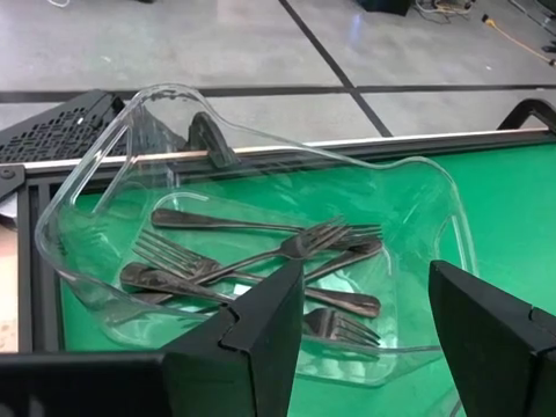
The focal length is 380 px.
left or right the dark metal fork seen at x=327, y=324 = Left
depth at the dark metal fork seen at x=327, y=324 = 11.8 inches
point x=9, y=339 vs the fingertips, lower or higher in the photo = Lower
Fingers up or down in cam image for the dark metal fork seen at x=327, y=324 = Down
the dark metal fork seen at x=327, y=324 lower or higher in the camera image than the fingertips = Lower
